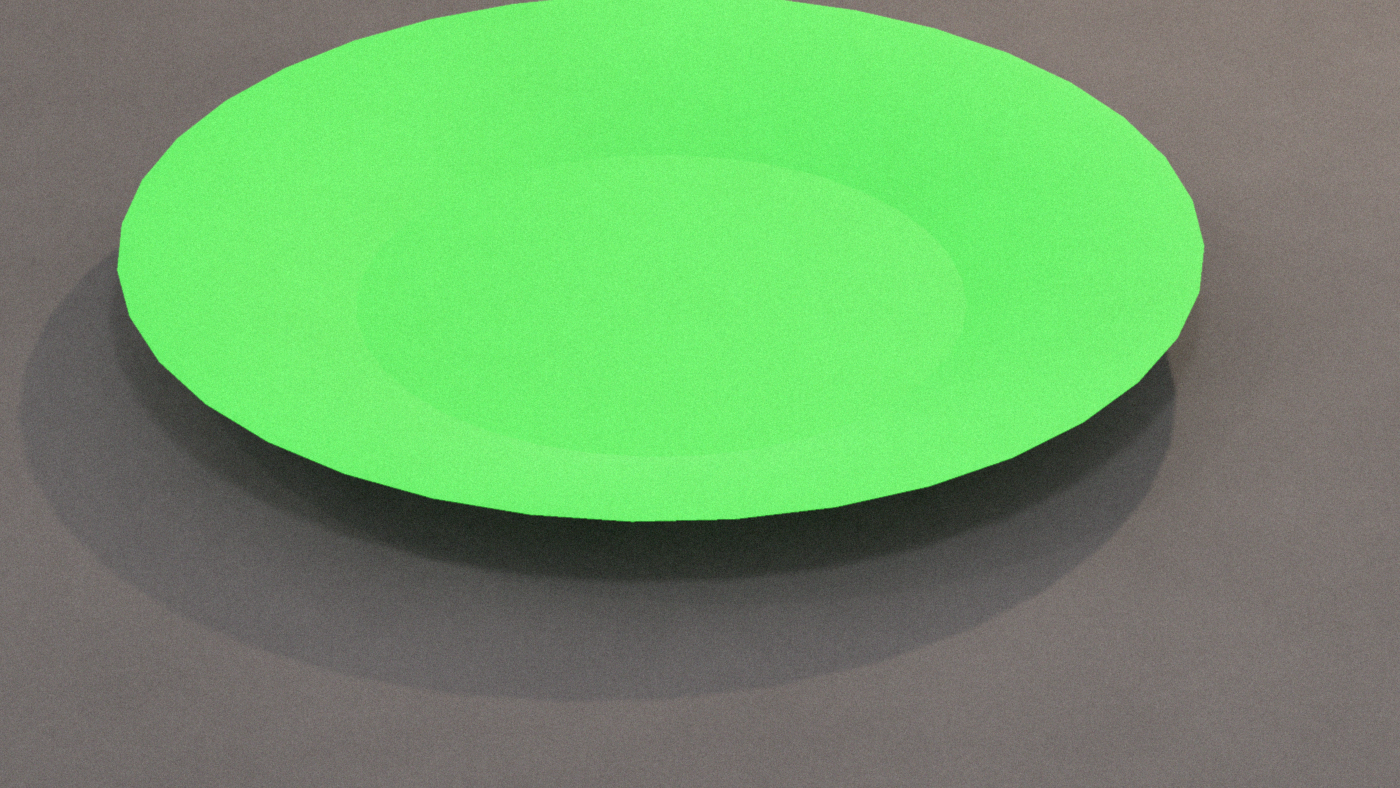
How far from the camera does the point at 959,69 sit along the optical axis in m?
0.98

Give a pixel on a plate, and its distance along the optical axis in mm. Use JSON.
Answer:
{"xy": [660, 258], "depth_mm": 940}

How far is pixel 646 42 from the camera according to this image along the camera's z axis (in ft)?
3.25

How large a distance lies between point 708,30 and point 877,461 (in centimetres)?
15.2

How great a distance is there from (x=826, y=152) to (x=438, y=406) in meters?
0.11

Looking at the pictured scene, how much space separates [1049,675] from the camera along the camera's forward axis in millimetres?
834

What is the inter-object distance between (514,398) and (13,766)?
4.90 inches

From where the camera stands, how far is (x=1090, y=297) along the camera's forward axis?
0.91 meters

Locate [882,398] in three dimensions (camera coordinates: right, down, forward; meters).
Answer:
(0.030, 0.001, 0.899)

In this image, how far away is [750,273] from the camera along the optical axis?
0.94m

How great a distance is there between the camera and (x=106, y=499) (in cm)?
87.9

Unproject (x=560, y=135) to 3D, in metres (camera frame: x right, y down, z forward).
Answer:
(-0.025, -0.046, 0.973)

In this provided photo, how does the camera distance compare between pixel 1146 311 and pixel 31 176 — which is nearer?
pixel 1146 311

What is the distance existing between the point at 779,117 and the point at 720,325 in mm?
69

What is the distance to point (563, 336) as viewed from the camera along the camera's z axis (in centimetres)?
91.6

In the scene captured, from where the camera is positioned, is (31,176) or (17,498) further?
(31,176)

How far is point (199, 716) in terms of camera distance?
2.707ft
